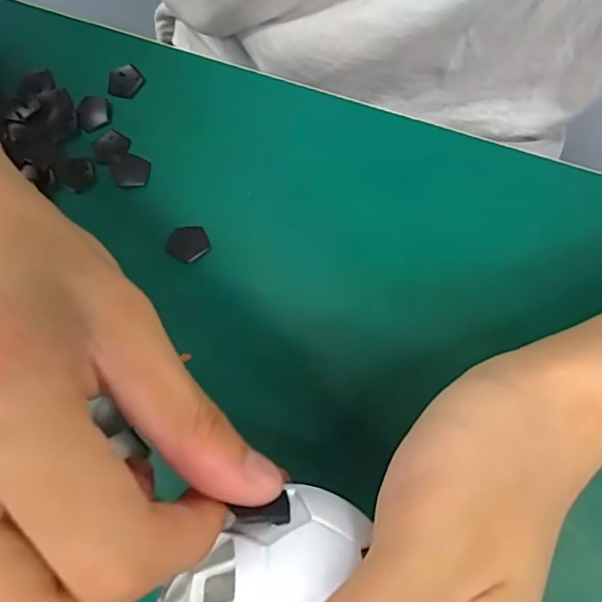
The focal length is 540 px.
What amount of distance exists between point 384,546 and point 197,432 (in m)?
0.047

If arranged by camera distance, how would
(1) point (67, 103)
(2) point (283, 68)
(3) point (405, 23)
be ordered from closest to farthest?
(3) point (405, 23) < (1) point (67, 103) < (2) point (283, 68)

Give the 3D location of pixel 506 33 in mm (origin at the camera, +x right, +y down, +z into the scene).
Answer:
(98, -127, 242)

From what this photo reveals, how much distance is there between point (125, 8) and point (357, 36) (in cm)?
62.5

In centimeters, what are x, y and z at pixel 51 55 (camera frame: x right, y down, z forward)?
(-13.8, -13.8, 29.3)

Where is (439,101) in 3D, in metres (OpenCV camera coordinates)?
(0.081, -0.118, 0.304)

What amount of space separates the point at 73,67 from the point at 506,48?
0.751 feet

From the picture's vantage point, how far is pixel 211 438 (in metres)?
0.127

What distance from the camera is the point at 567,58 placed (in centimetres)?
24.9

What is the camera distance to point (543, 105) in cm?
27.8

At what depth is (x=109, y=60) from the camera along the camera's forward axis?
28.5cm

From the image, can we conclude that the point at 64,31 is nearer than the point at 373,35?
No

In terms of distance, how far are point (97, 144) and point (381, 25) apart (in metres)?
0.155

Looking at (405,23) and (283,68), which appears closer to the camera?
(405,23)

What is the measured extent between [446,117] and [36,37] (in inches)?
9.40

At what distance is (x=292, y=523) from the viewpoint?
0.133 m

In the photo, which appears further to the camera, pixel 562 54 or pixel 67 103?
pixel 67 103

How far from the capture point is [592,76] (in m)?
0.248

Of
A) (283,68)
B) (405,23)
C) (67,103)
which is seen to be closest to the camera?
(405,23)

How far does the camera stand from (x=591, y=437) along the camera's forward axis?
0.145 meters

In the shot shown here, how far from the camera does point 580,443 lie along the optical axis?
14.4 centimetres

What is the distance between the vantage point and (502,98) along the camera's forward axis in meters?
0.285

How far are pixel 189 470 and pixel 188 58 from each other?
231 millimetres
